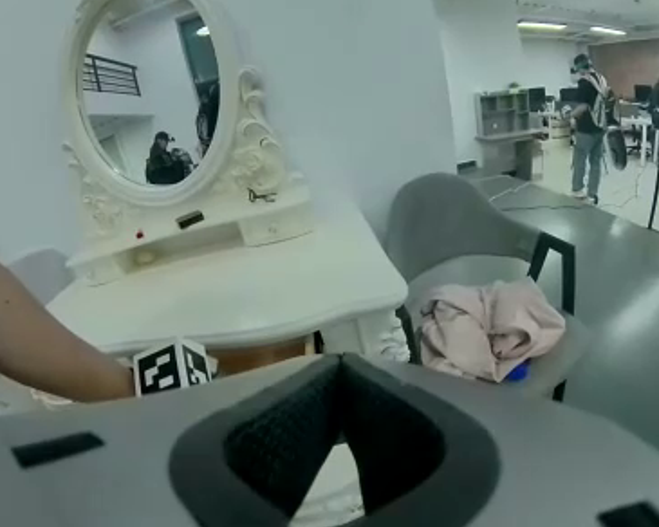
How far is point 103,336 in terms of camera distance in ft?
1.472

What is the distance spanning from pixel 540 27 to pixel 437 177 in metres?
5.070

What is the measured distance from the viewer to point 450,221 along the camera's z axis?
29.83 inches

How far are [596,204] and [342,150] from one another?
9.734 feet

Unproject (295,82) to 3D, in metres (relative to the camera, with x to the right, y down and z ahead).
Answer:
(-0.091, -0.453, 0.592)

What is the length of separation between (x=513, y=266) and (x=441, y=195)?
323 millimetres

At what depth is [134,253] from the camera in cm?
69.7

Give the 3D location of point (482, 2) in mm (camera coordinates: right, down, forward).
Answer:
(2048, -3418, 2320)

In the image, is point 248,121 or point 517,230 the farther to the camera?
point 517,230

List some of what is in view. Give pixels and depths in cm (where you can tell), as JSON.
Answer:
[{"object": "oval mirror", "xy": [148, 105]}, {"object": "pink cloth", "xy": [486, 320], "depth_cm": 58.5}, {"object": "vanity", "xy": [217, 278], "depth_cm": 55.3}]

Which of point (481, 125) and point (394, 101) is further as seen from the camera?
point (481, 125)

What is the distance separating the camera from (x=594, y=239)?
4.913ft

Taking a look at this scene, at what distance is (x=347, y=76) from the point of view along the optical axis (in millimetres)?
599

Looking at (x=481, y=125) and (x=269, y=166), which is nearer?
(x=269, y=166)

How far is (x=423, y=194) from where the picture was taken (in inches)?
29.20

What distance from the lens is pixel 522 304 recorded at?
559 mm

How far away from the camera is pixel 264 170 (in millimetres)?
666

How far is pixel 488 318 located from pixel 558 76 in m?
5.353
